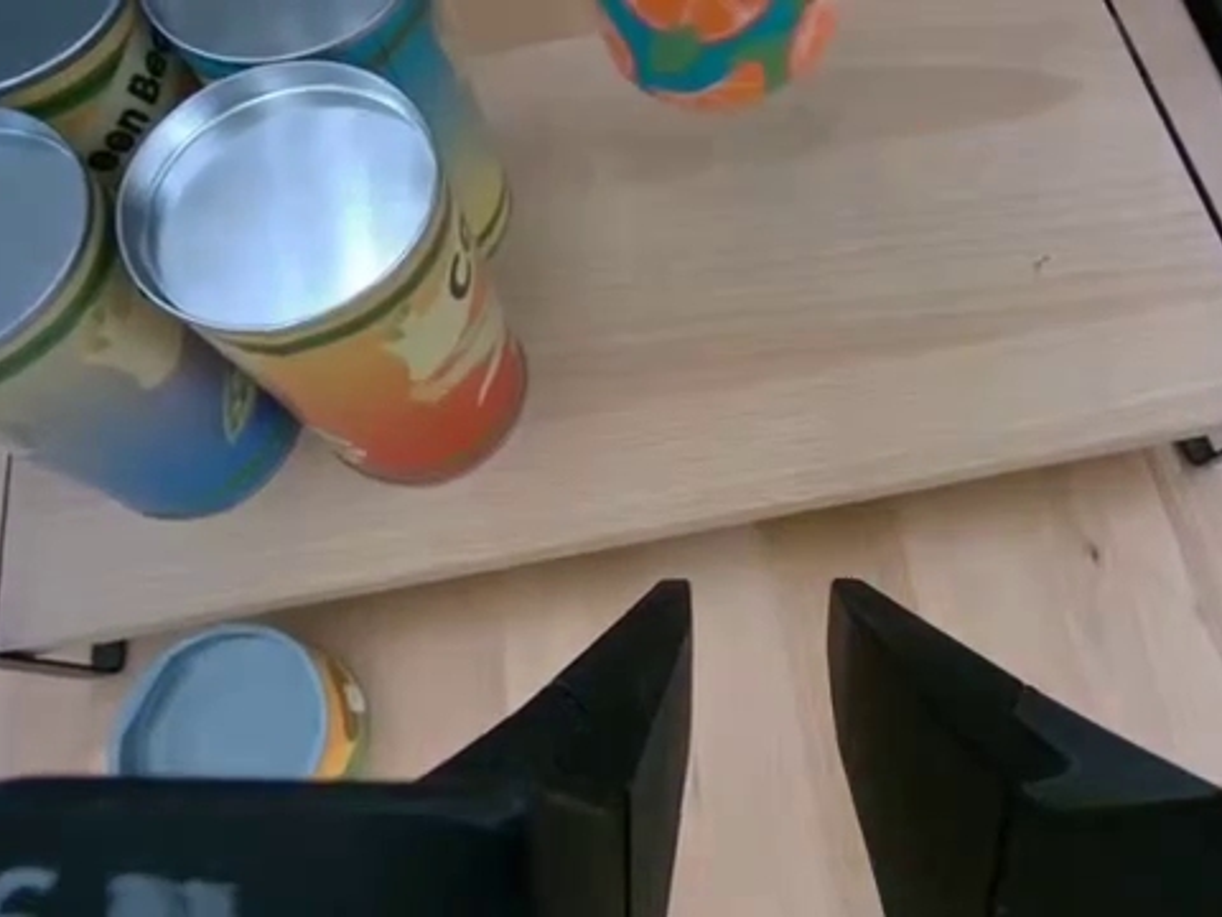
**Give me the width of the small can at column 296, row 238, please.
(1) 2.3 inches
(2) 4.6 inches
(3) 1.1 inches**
1

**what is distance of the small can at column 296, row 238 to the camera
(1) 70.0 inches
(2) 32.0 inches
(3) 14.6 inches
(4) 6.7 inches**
4

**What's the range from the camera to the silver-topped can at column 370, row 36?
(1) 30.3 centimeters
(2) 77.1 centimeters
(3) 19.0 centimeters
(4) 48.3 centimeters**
3

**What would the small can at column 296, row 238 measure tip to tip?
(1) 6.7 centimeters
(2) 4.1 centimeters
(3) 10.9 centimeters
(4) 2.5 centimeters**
3

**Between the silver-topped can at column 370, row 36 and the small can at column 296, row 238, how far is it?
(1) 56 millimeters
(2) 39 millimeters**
1

